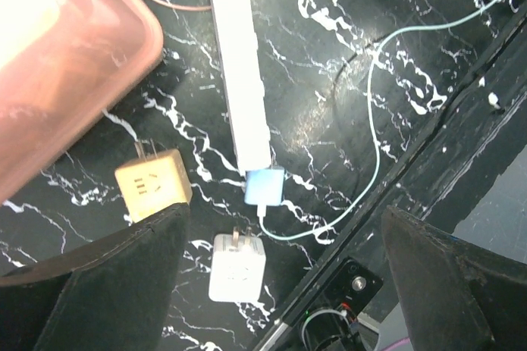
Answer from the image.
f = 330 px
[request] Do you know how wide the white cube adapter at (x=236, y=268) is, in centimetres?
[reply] 5.6 centimetres
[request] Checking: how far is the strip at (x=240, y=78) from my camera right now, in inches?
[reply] 11.2 inches
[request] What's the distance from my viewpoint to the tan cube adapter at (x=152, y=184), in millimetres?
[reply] 314 millimetres
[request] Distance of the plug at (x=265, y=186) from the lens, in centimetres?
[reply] 36.8 centimetres
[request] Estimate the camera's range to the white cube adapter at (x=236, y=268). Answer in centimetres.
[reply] 35.1 centimetres
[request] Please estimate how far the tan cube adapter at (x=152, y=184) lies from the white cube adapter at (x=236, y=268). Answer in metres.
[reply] 0.124 metres
